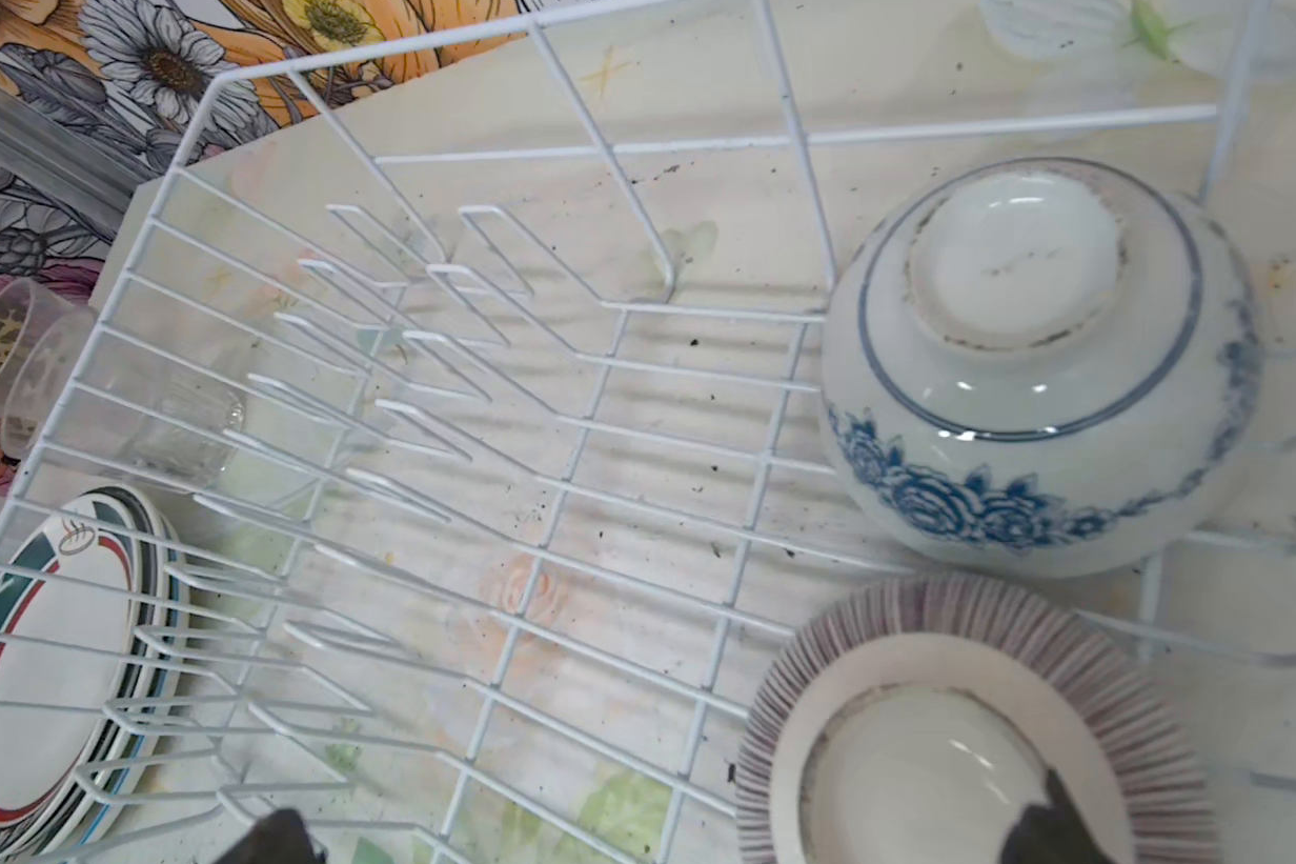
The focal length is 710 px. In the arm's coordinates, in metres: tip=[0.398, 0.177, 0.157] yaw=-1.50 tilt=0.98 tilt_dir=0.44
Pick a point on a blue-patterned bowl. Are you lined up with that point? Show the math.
Blue-patterned bowl: pixel (1033, 387)
Where the gripper would land if lowered straight down: (793, 824)
Gap right in the picture ≈ 0.060 m
Gap up in the picture ≈ 0.082 m
Picture right, in the arm's axes = (cos(yaw), sin(yaw)) = (cos(-1.50), sin(-1.50)) = (0.071, -0.997)
Picture up, in the arm's axes = (-sin(yaw), cos(yaw)) = (0.997, 0.071)
Move = gap right * picture right + gap up * picture up = 0.060 * (0.071, -0.997) + 0.082 * (0.997, 0.071) = (0.086, -0.054) m
Target = tip + move = (0.398, 0.177) + (0.086, -0.054) = (0.484, 0.123) m
Length of the move = sqrt(0.086^2 + (-0.054)^2) = 0.102 m
Lined up (within 0.02 m)? 0.102 >= 0.02, so no
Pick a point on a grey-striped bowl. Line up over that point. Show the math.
Grey-striped bowl: pixel (902, 816)
Where the gripper would land if lowered straight down: (793, 824)
Gap right in the picture ≈ 0.022 m
Gap up in the picture ≈ 0.001 m
Picture right, in the arm's axes = (cos(yaw), sin(yaw)) = (cos(-1.50), sin(-1.50)) = (0.071, -0.997)
Picture up, in the arm's axes = (-sin(yaw), cos(yaw)) = (0.997, 0.071)
Move = gap right * picture right + gap up * picture up = 0.022 * (0.071, -0.997) + 0.001 * (0.997, 0.071) = (0.003, -0.022) m
Target = tip + move = (0.398, 0.177) + (0.003, -0.022) = (0.401, 0.155) m
Length of the move = sqrt(0.003^2 + (-0.022)^2) = 0.022 m
Lined up to begin with (within 0.02 m)? 0.022 >= 0.02, so no
